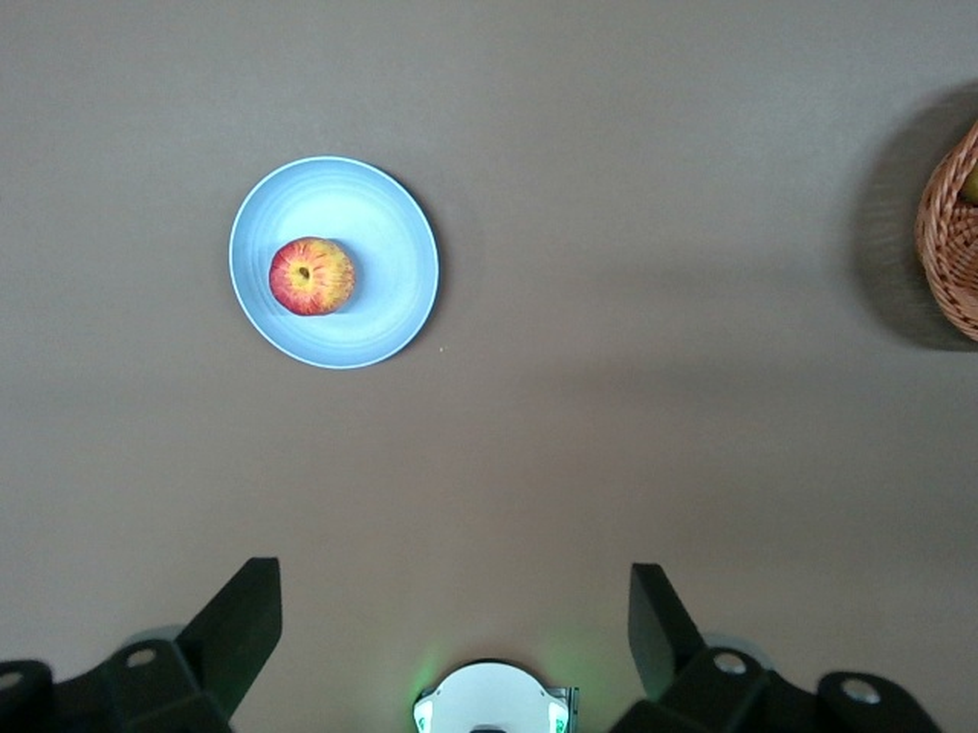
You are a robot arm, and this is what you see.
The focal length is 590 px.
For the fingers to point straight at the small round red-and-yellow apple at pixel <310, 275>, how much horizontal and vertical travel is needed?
left 151 mm; up 116 mm
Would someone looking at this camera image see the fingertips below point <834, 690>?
no
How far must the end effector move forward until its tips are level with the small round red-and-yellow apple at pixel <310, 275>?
368 mm
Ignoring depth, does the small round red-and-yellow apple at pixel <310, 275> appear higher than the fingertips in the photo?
yes
